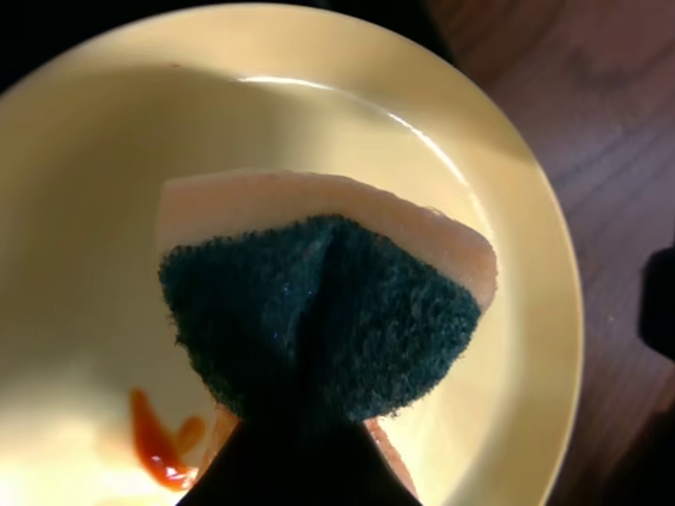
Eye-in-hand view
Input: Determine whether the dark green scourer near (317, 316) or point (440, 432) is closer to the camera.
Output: the dark green scourer near (317, 316)
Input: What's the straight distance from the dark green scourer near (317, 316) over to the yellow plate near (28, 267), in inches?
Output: 3 inches
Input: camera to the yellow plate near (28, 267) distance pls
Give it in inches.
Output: 4 inches
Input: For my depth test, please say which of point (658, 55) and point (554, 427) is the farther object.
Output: point (658, 55)
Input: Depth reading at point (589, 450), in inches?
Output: 9 inches
